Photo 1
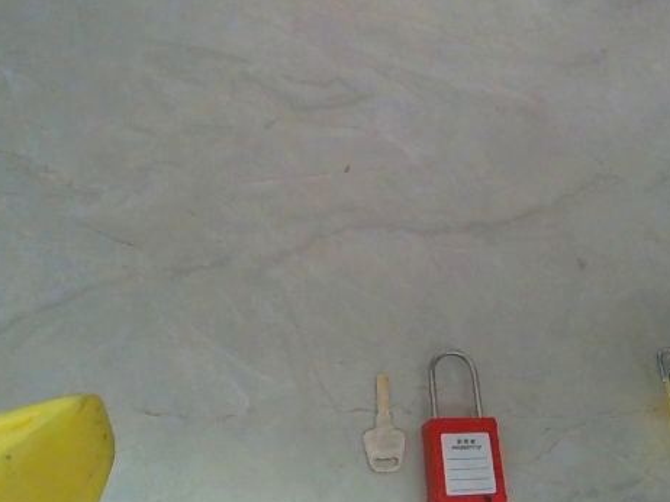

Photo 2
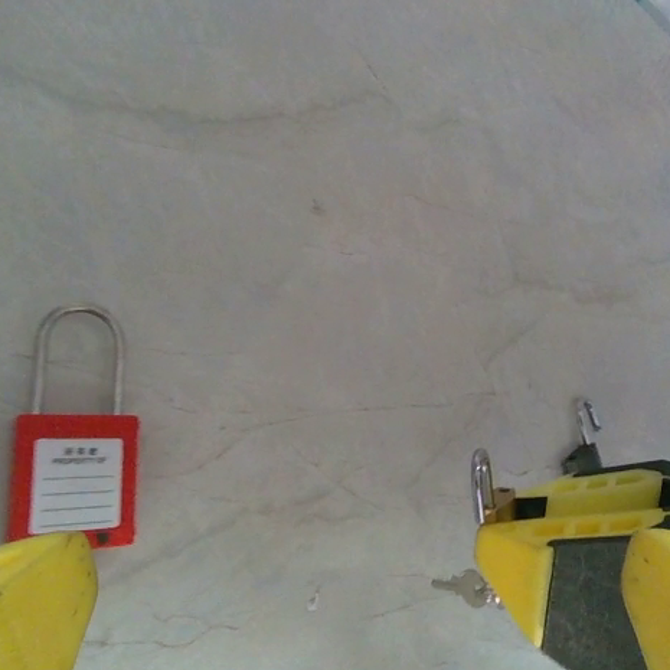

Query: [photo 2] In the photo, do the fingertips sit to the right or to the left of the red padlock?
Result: right
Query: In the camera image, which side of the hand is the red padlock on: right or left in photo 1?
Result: right
